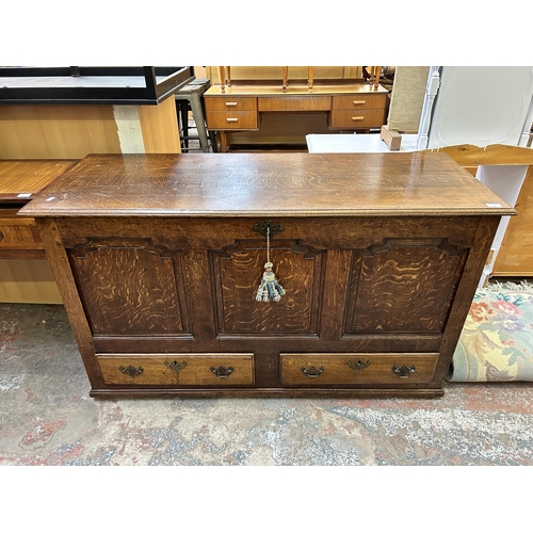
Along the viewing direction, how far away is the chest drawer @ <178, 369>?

181 cm

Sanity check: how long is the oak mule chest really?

137 cm

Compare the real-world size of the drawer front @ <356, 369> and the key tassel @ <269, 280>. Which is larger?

the drawer front

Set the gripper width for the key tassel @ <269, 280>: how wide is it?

5 cm

